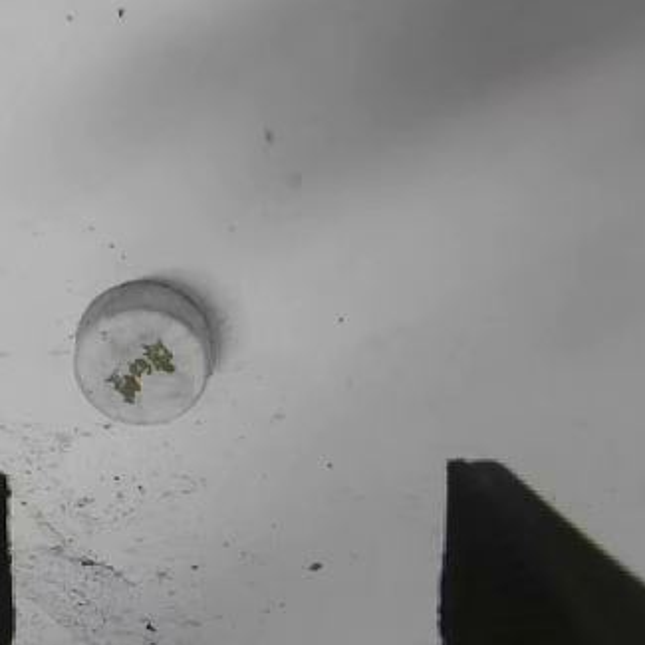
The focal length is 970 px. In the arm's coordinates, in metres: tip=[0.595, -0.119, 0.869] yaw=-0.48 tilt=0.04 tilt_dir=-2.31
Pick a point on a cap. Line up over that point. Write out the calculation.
Cap: at (145, 348)
Spot straight below the gripper: (229, 259)
Error right in the picture ≈ -0.018 m
Error up in the picture ≈ -0.016 m
Picture right, in the arm's axes = (cos(yaw), sin(yaw)) = (cos(-0.48), sin(-0.48)) = (0.887, -0.462)
Picture up, in the arm's axes = (-sin(yaw), cos(yaw)) = (0.462, 0.887)
Move = error right × picture right + error up × picture up = -0.018 × (0.887, -0.462) + (-0.016) × (0.462, 0.887) = (-0.023, -0.006) m
New position = tip + move = (0.595, -0.119) + (-0.023, -0.006) = (0.572, -0.125) m
Length of the move = √((-0.023)² + (-0.006)²) = 0.024 m
Lined up before the move (within 0.02 m)? 0.024 ≥ 0.02, so no
